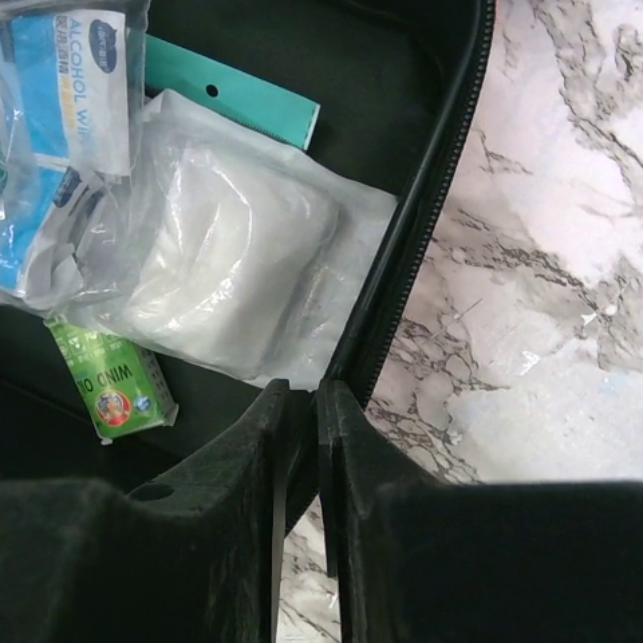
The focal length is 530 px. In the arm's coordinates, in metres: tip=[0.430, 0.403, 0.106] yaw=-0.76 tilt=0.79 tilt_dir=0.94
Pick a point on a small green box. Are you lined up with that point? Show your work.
Small green box: at (119, 381)
Going straight down, the gripper lands at: (331, 352)
Gap right in the picture ≈ -0.086 m
Gap up in the picture ≈ -0.011 m
Picture right, in the arm's axes = (cos(yaw), sin(yaw)) = (cos(-0.76), sin(-0.76)) = (0.725, -0.689)
Picture up, in the arm's axes = (-sin(yaw), cos(yaw)) = (0.689, 0.725)
Move = gap right × picture right + gap up × picture up = -0.086 × (0.725, -0.689) + (-0.011) × (0.689, 0.725) = (-0.070, 0.051) m
New position = tip + move = (0.430, 0.403) + (-0.070, 0.051) = (0.360, 0.454) m
Length of the move = √((-0.070)² + 0.051²) = 0.087 m
Lined up (within 0.02 m)? 0.087 ≥ 0.02, so no
